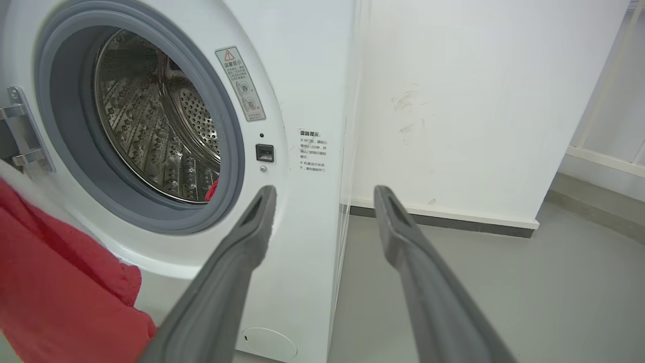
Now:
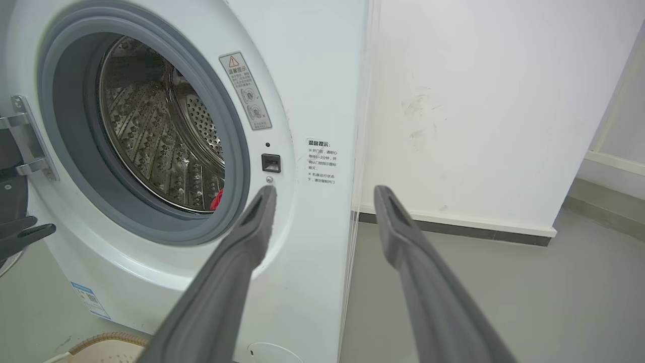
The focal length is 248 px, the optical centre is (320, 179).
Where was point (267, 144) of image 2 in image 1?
[261, 135]
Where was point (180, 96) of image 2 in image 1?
[173, 89]
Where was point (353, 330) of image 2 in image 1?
[344, 317]
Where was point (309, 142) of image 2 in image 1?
[301, 132]
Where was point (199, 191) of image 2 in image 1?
[193, 184]
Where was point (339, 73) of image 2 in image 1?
[329, 67]
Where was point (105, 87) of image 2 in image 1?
[100, 79]
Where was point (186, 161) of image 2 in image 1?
[180, 154]
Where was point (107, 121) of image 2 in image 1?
[102, 113]
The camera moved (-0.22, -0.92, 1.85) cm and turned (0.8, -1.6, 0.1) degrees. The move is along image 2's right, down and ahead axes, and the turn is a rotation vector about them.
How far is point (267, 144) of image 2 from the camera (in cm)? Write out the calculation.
Match in image 1: (261, 135)
Lens distortion: small
Corrected for the turn = (261, 135) rotated by (-0.8, 1.6, -0.1) degrees = (268, 139)
Disparity in y = 139 − 144 = -5 px, too small to triangulate
Depth ≈ 28.6 cm
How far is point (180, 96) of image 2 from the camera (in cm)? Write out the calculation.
Match in image 1: (173, 89)
Lens distortion: small
Corrected for the turn = (173, 89) rotated by (-0.8, 1.6, -0.1) degrees = (183, 95)
Disparity in x = 183 − 180 = 3 px, too small to triangulate
Depth ≈ 68.0 cm
